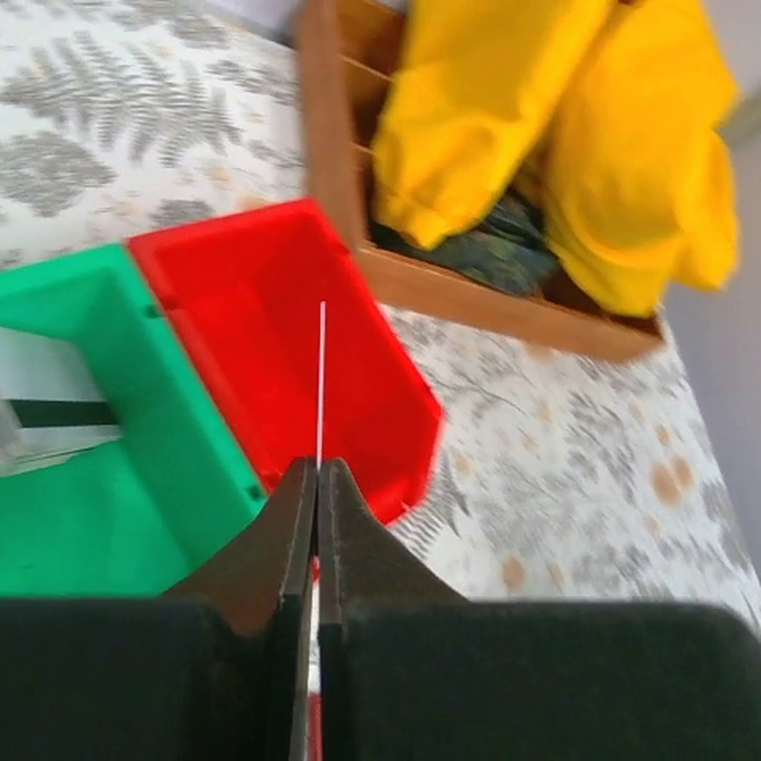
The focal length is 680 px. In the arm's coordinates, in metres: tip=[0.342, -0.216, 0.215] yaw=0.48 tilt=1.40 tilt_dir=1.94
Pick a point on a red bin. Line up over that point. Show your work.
Red bin: pixel (244, 270)
Going straight down, the gripper lands at: (69, 614)
Error right in the picture ~ 0.057 m
Error up in the picture ~ 0.194 m
Picture right, in the arm's axes = (cos(yaw), sin(yaw)) = (cos(0.48), sin(0.48)) = (0.887, 0.462)
Picture up, in the arm's axes = (-sin(yaw), cos(yaw)) = (-0.462, 0.887)
Move = error right * picture right + error up * picture up = 0.057 * (0.887, 0.462) + 0.194 * (-0.462, 0.887) = (-0.039, 0.198) m
Goal = tip + move = (0.342, -0.216) + (-0.039, 0.198) = (0.303, -0.018) m
Distance to move = sqrt((-0.039)**2 + 0.198**2) = 0.202 m
Lined up to begin with (within 0.02 m)? 0.202 >= 0.02, so no
